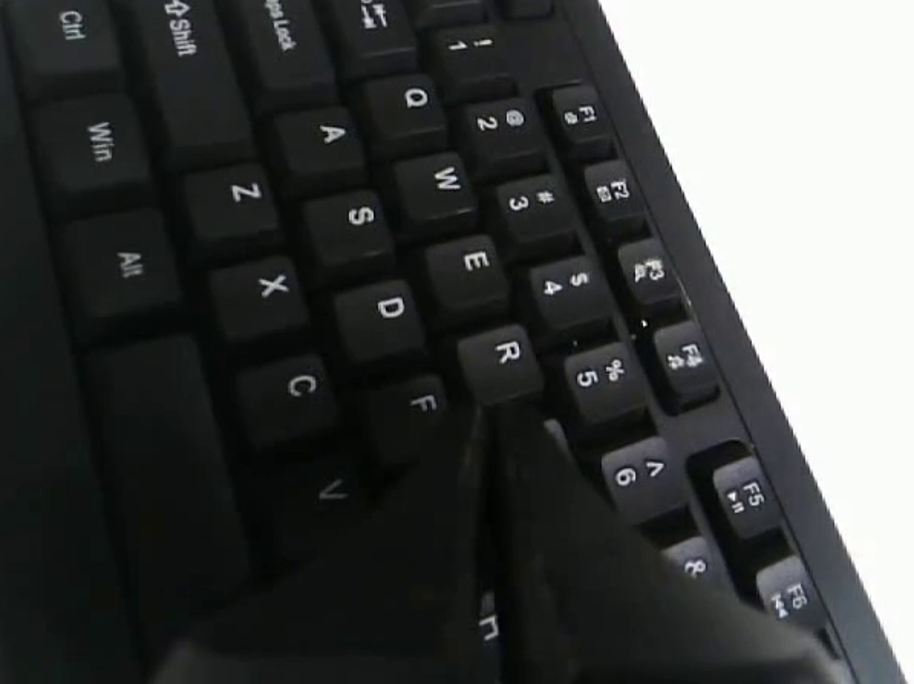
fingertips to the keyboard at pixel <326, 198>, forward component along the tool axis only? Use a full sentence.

In the gripper's forward direction, the gap from the tips to the keyboard at pixel <326, 198> measures 4.1 centimeters.

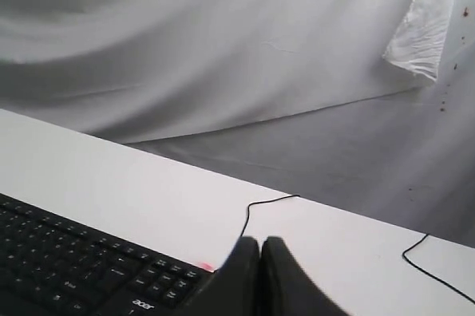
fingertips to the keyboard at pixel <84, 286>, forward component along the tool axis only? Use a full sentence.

In the gripper's forward direction, the gap from the tips to the keyboard at pixel <84, 286> measures 23.0 centimeters.

